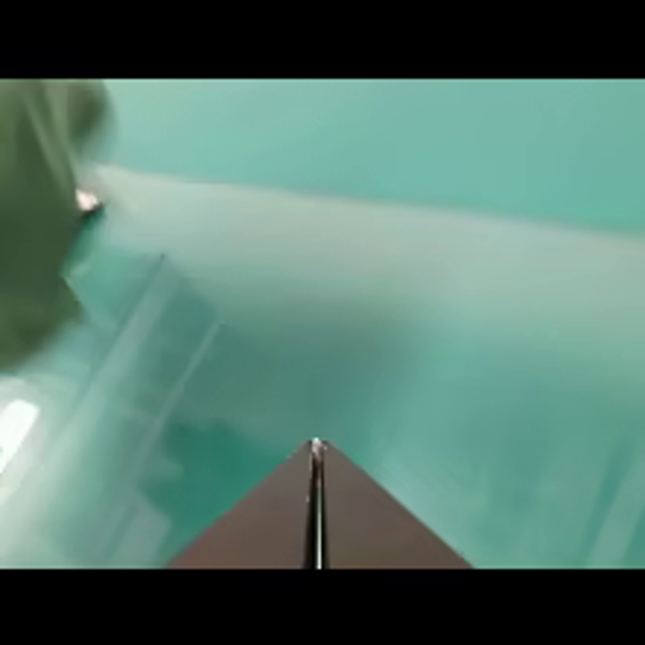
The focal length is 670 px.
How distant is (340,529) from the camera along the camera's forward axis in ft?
0.42

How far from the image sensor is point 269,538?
0.11 meters

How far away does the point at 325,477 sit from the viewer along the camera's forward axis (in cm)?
14.6

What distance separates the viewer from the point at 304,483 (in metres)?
0.14

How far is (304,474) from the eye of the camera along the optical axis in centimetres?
14.5

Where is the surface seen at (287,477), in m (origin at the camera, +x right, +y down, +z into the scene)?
(-0.007, 0.033, 0.140)

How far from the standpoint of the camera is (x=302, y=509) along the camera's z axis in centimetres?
12.7

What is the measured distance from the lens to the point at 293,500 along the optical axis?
5.07 inches

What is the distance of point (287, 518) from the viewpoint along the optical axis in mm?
121

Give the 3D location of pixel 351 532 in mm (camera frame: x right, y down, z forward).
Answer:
(5, 38, 120)

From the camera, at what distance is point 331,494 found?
0.14 metres
